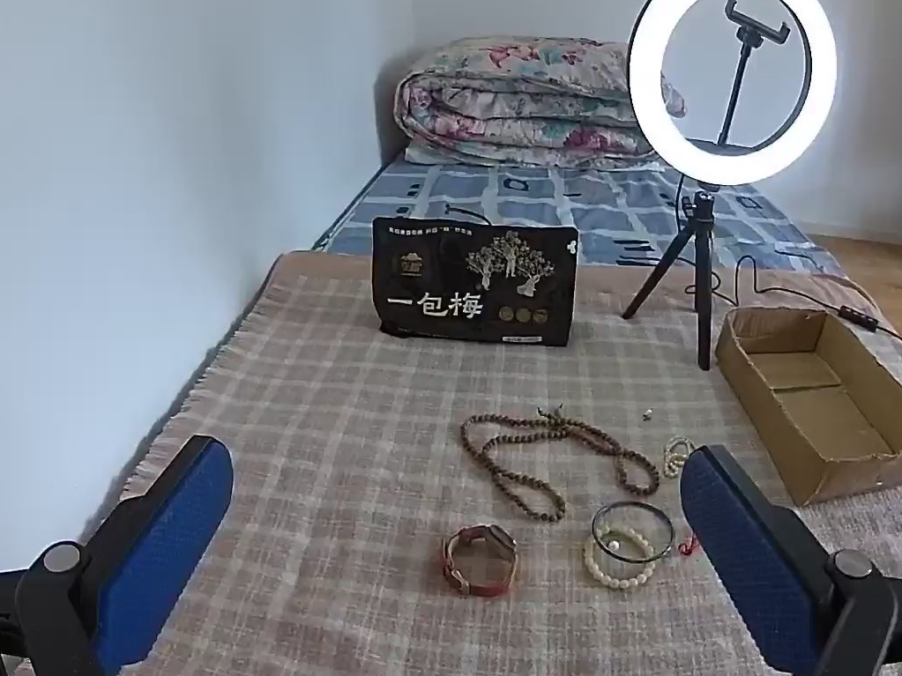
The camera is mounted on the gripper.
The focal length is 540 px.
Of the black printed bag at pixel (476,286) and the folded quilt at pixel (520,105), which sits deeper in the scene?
The folded quilt
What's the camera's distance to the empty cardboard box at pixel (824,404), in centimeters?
50.5 cm
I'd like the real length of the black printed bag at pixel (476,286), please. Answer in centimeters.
23.6 cm
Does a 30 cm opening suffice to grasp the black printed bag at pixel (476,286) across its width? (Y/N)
Y
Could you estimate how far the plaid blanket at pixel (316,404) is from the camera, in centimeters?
54.5 cm
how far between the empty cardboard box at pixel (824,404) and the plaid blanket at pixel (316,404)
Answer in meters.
0.570 m
